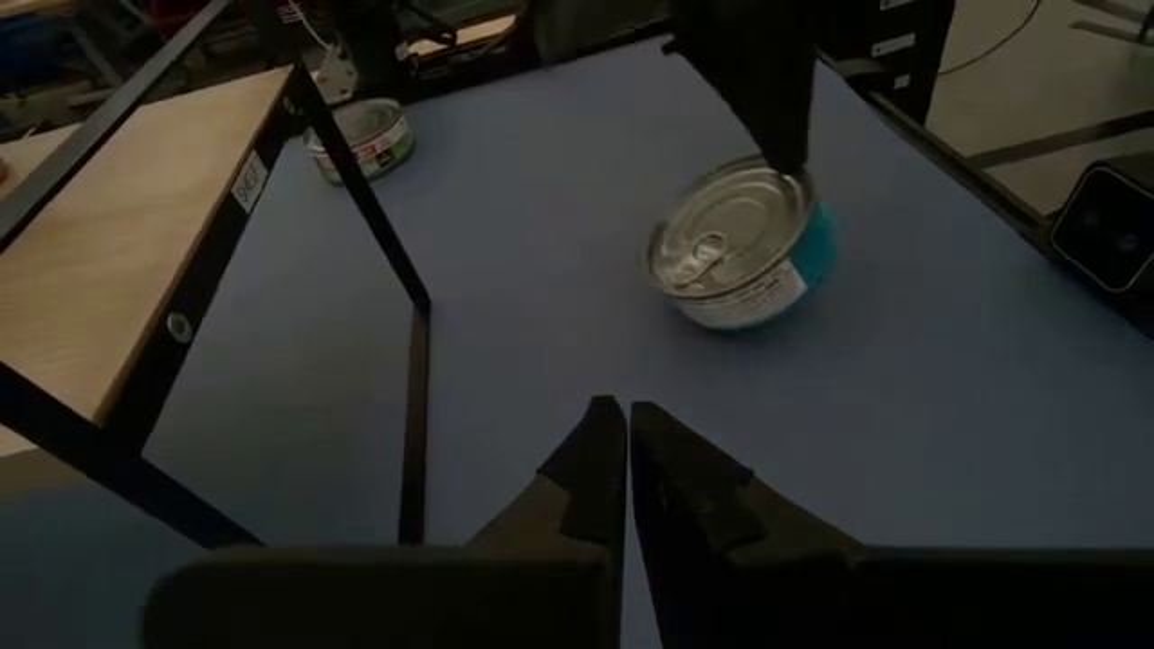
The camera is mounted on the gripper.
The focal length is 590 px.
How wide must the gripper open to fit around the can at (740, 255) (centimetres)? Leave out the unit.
8.2
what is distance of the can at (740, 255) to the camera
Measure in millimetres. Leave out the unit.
263
